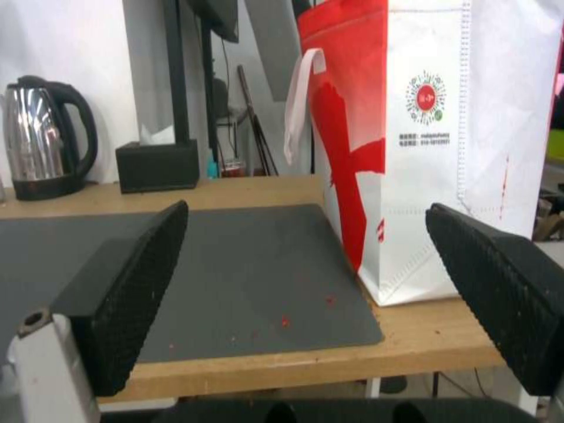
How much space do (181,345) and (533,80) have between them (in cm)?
44.2

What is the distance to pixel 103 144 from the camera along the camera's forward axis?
87.1cm

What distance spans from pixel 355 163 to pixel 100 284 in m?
0.316

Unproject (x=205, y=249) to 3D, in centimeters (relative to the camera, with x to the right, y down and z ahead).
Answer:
(-13.8, 4.6, 50.5)

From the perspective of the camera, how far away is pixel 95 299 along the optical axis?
71 mm

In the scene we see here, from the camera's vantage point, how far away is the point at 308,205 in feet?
2.276

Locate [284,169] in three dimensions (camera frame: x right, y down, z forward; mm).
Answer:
(9, -370, 3110)

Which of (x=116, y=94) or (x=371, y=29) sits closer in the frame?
(x=371, y=29)

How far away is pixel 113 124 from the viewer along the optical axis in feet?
2.813

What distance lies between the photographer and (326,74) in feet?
1.190

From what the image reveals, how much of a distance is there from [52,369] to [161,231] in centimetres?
4.4

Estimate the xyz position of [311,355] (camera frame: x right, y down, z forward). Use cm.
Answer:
(3.0, 11.2, 30.2)

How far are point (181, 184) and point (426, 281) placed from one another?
0.667 meters

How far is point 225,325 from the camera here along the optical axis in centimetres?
34.1

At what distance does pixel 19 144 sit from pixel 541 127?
1.042 meters

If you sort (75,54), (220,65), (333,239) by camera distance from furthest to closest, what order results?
(220,65) → (75,54) → (333,239)

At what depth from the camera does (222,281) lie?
0.419m

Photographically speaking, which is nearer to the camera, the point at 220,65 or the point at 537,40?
the point at 537,40

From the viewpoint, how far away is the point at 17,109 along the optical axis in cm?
70.4

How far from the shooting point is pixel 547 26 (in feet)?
0.973

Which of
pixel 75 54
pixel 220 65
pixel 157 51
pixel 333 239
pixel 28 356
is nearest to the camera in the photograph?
pixel 28 356

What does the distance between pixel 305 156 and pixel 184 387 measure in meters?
2.742

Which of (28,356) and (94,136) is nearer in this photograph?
(28,356)
